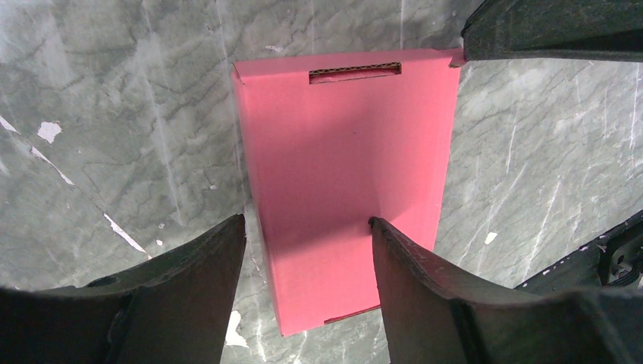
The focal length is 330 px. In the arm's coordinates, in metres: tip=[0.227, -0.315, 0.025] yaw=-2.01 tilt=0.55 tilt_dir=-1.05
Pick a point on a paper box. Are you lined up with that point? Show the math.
Paper box: at (346, 113)
Going straight down, the gripper lands at: (307, 222)
Gap right in the picture ≈ 0.012 m
Gap up in the picture ≈ 0.052 m
Picture right, in the arm's axes = (cos(yaw), sin(yaw)) = (cos(-2.01), sin(-2.01)) = (-0.425, -0.905)
Picture up, in the arm's axes = (-sin(yaw), cos(yaw)) = (0.905, -0.425)
Move = gap right · picture right + gap up · picture up = 0.012 · (-0.425, -0.905) + 0.052 · (0.905, -0.425) = (0.042, -0.033) m
Goal = tip + move = (0.227, -0.315) + (0.042, -0.033) = (0.269, -0.348) m
Length of the move = √(0.042² + (-0.033)²) = 0.053 m
Lined up (within 0.02 m)? 0.053 ≥ 0.02, so no
